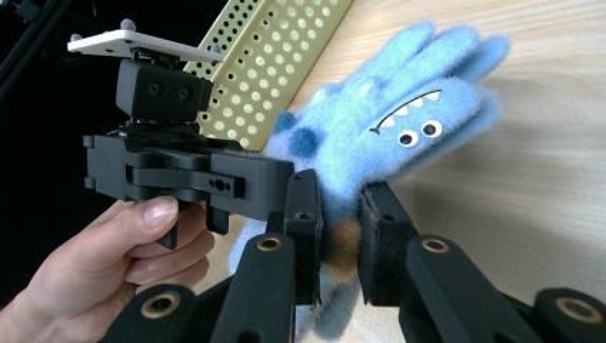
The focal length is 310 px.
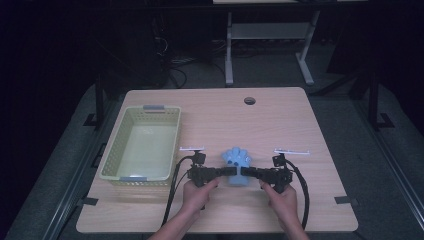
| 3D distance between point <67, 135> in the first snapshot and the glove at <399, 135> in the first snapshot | 1.067m |
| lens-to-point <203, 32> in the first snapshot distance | 0.977m |
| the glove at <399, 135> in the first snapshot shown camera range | 0.091m |
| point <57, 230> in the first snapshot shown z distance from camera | 0.931m |
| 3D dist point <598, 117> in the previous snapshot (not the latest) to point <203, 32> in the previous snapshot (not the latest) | 1.044m |
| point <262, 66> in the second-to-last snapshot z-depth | 0.306m |
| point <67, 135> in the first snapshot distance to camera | 0.888m |
